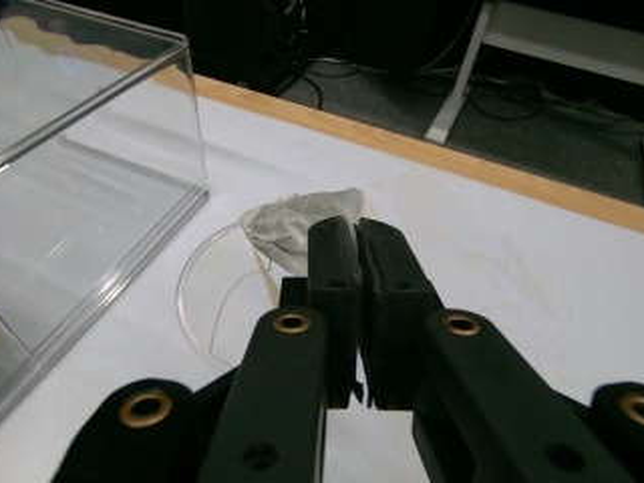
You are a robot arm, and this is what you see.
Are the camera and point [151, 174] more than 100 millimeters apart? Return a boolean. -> True
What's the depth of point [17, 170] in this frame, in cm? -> 16.1 centimeters.
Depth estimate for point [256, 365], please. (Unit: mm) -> 62 millimeters.
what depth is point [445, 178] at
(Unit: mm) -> 348 millimeters.
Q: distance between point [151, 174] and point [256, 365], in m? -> 0.206 meters.
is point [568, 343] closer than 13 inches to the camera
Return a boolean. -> True
